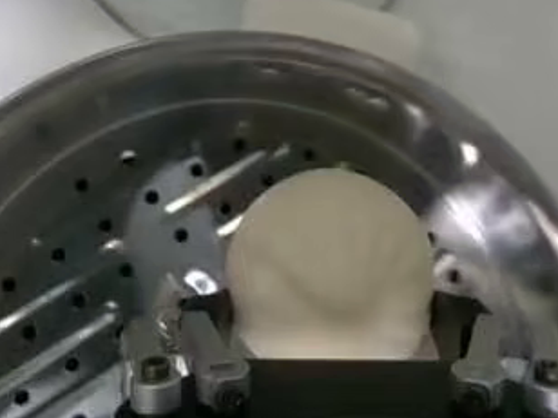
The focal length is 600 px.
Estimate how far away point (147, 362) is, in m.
0.15
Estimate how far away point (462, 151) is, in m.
0.25
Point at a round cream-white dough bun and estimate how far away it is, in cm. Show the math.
Position in the image: (330, 283)
Edge pixels: (227, 263), (430, 263)
Size in the image = 430 - 227 = 203 px
True size ≈ 7.9 cm
Depth = focal length × true size / size in the image = 600 × 7.9 / 203 = 23.3 cm
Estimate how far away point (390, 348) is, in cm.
21.0
